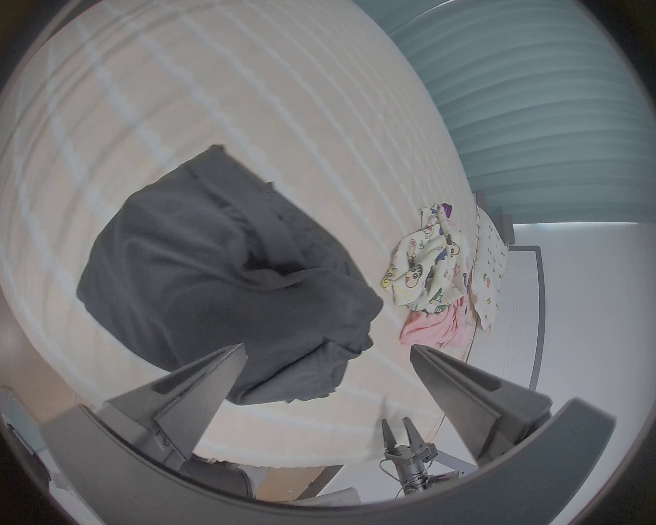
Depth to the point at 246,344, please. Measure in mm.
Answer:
157 millimetres
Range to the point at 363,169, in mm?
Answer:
278 millimetres
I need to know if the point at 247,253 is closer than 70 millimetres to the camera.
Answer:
no
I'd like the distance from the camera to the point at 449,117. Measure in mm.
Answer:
884 millimetres
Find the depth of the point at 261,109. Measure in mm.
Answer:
171 millimetres
